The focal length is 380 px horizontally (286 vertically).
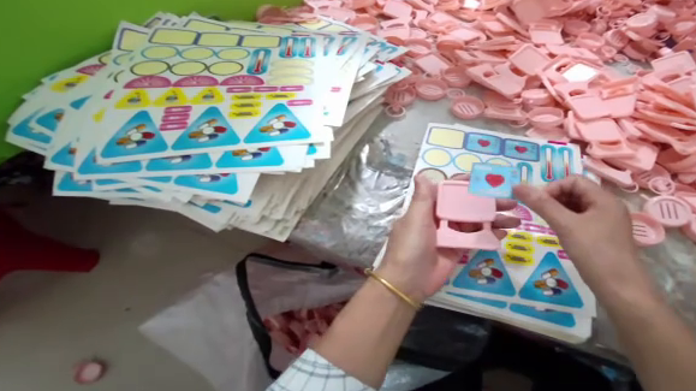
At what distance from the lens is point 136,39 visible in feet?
1.55

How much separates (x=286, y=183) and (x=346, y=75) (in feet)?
0.58

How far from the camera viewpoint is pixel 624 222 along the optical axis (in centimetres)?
27.5

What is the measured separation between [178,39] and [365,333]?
0.48 metres

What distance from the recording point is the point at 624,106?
18.14 inches

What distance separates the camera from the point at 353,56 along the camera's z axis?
46.3cm

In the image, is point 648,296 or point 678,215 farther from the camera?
point 678,215

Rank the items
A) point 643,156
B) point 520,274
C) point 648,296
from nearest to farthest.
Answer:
point 648,296 < point 520,274 < point 643,156

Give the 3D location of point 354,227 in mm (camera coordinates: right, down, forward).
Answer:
(9, 44, 443)

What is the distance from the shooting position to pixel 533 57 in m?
0.51

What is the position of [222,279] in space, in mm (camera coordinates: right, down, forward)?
(-164, 144, 615)

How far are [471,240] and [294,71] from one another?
0.32 metres

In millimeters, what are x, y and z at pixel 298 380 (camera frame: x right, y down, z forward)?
(-28, 158, 309)

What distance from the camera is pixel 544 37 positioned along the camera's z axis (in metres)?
0.56

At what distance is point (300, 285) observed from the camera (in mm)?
652

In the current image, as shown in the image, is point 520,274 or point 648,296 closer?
point 648,296

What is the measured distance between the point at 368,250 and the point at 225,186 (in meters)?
0.17

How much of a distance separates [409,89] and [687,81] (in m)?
0.45

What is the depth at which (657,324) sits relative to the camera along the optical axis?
25.4cm

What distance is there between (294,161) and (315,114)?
2.85 inches

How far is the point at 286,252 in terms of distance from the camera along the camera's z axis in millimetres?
673

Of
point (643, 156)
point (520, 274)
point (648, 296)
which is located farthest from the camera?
point (643, 156)
